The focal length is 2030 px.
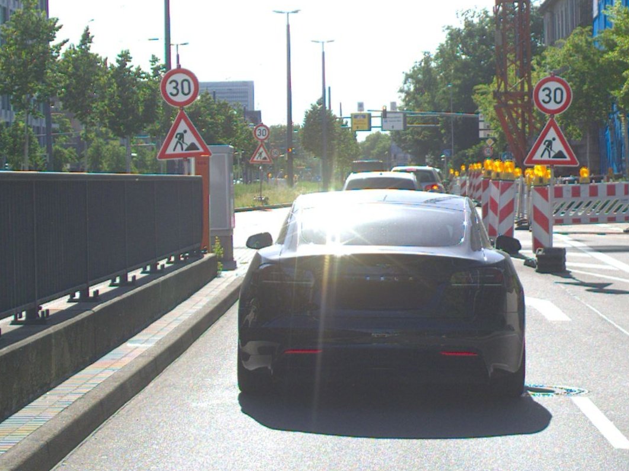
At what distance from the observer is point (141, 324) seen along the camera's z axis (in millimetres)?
17004

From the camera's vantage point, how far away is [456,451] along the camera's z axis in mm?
11366

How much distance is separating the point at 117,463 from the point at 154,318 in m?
6.78

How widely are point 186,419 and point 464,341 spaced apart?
1.83 metres

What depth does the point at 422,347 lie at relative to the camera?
1281cm

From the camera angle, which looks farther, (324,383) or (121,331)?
(121,331)

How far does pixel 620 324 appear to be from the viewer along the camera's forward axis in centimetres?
2138

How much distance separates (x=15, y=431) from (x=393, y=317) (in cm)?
277

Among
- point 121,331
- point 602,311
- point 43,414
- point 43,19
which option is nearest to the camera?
point 43,414

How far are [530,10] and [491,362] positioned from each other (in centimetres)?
6539

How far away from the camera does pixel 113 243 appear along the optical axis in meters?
16.8

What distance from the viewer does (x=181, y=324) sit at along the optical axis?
1867cm

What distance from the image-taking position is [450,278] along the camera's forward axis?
1285 cm

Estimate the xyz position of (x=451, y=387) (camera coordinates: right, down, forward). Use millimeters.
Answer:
(877, 964, 12992)

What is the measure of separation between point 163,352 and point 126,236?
177 centimetres

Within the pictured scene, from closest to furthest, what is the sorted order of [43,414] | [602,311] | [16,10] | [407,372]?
1. [43,414]
2. [407,372]
3. [602,311]
4. [16,10]

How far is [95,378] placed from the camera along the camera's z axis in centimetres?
1396

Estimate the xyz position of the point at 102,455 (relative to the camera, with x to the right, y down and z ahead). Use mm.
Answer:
(-1154, 1194, 11155)

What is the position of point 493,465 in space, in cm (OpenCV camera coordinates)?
(97, 124, 1099)

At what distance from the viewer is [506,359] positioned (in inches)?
511

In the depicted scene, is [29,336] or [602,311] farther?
[602,311]

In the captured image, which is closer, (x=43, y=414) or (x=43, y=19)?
(x=43, y=414)

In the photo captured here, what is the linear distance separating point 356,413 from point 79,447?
9.78 feet
